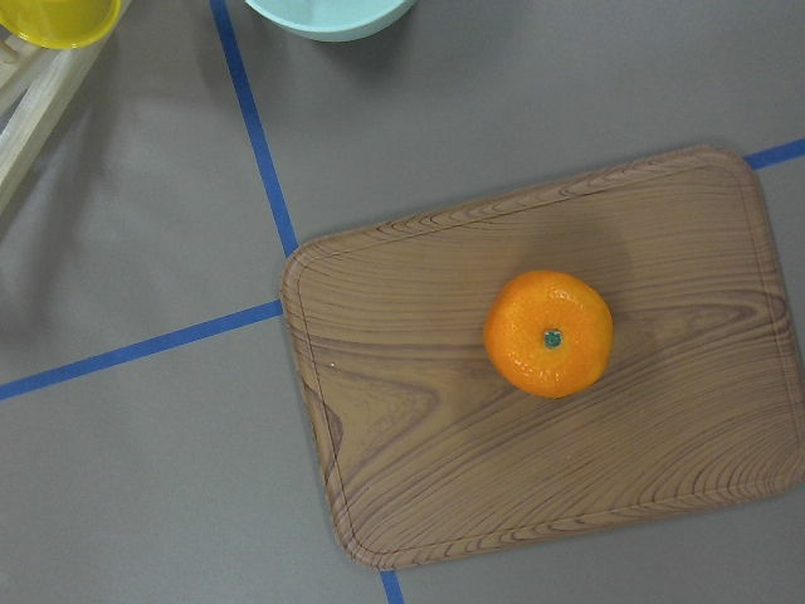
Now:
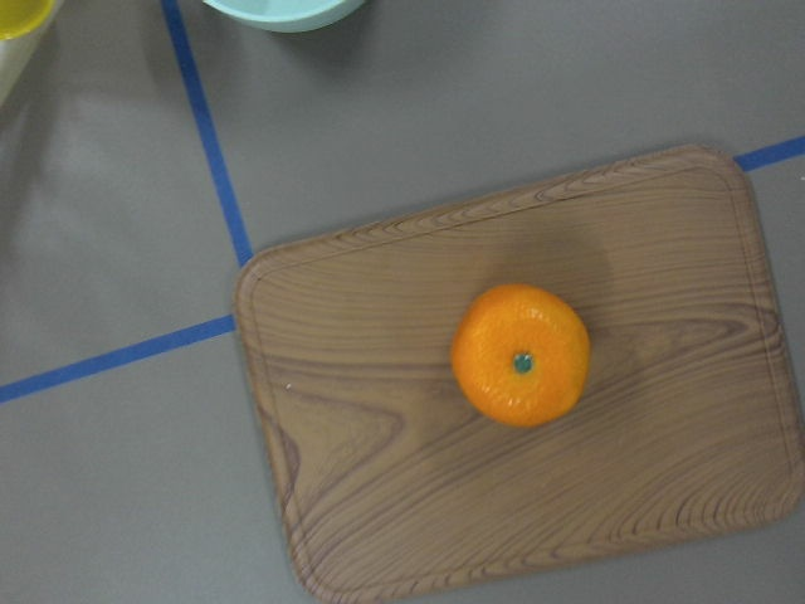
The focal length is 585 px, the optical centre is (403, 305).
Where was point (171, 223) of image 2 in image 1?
[223, 216]
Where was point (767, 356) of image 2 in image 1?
[776, 339]
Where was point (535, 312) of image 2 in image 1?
[563, 294]
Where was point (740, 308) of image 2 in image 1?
[750, 294]
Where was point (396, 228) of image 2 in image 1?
[432, 220]
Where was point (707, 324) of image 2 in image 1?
[719, 307]
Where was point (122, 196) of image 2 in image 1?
[178, 192]
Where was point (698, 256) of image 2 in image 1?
[711, 245]
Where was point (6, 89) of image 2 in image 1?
[72, 93]
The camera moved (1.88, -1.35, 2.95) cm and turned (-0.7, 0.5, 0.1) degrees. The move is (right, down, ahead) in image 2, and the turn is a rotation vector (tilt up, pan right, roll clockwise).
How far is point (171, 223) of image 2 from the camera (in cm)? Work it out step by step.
Same point in image 1: (223, 216)
Lens distortion: small
Without the rotation = (223, 216) rotated by (0.7, -0.5, -0.1) degrees = (217, 209)
Disparity in x = 217 - 171 = 46 px
Pixels from centre = 217 - 403 = -186 px
Depth = (focal length * move right - pixels from centre * move ahead) / disparity = (585 * 1.88 - (-186) * 2.95) / 46 = (1099.8 - (-548.7)) / 46 = 1648.5 / 46 = 35.8 cm
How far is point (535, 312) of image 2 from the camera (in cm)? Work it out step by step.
Same point in image 1: (563, 294)
Lens distortion: small
Without the rotation = (563, 294) rotated by (0.7, -0.5, -0.1) degrees = (558, 287)
Disparity in y = 287 - 312 = -25 px
Pixels from centre = 287 - 305 = -18 px
Depth = (focal length * move down - pixels from centre * move ahead) / disparity = (585 * (-1.35) - (-18) * 2.95) / (-25) = (-789.75 - (-53.1)) / (-25) = -736.65 / (-25) = 29.5 cm
